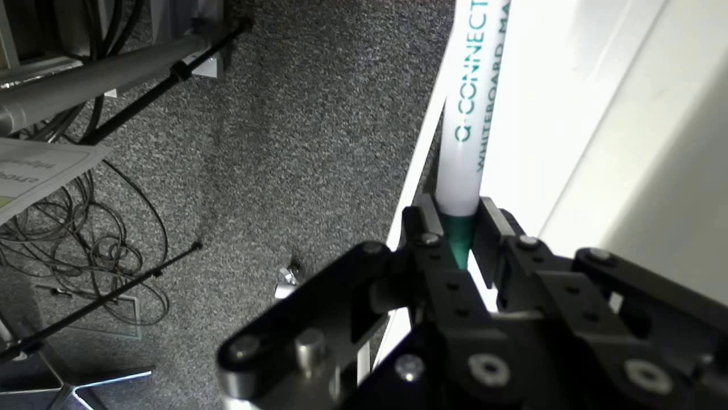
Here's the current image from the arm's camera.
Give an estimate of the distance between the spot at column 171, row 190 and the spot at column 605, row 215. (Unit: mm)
1058 mm.
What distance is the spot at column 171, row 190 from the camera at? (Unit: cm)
112.1 cm.
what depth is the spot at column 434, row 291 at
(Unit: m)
0.097 m.
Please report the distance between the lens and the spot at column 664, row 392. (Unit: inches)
2.6 in.
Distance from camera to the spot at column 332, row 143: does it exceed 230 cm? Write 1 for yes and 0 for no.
0
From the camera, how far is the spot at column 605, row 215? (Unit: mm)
610 mm.
